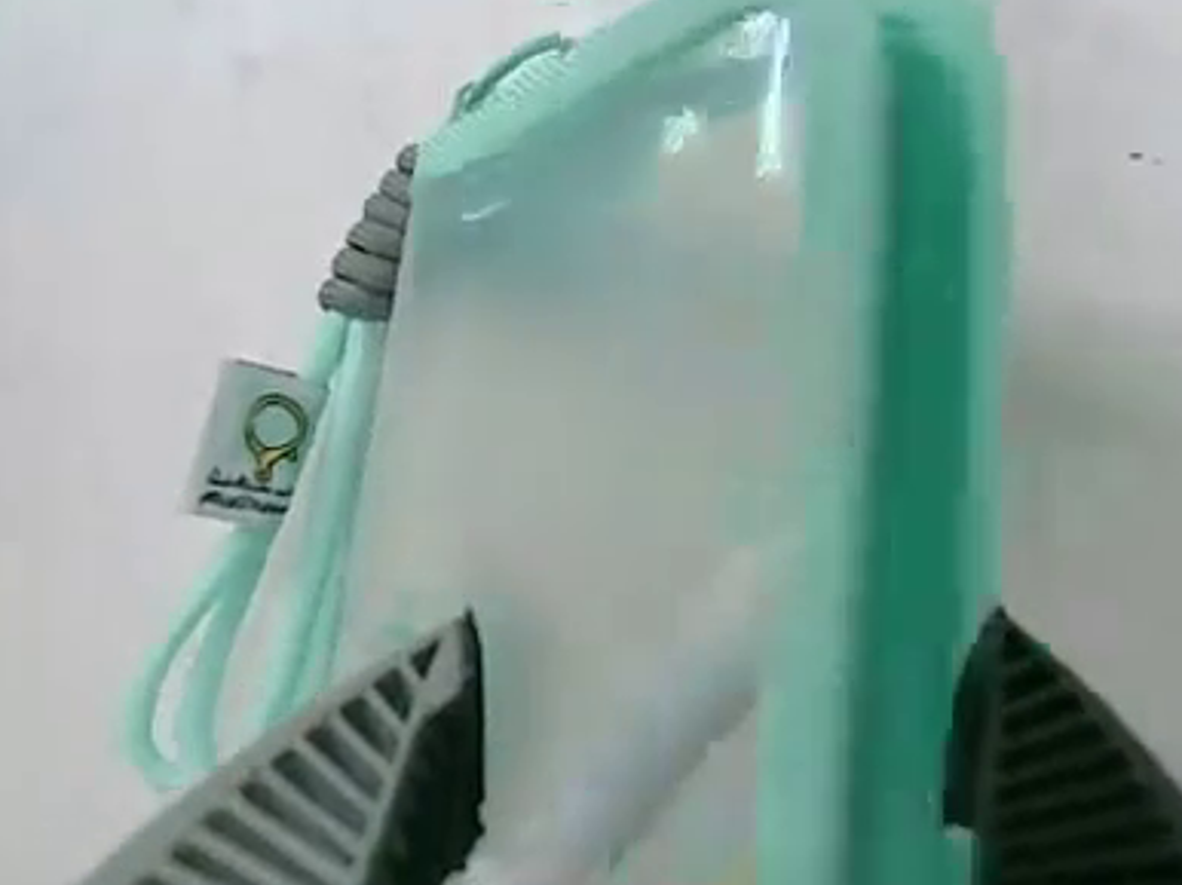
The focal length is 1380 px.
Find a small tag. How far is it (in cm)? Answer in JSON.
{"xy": [264, 414], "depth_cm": 25.5}
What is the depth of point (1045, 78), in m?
0.190
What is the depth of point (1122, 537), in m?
0.174
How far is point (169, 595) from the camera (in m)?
0.296
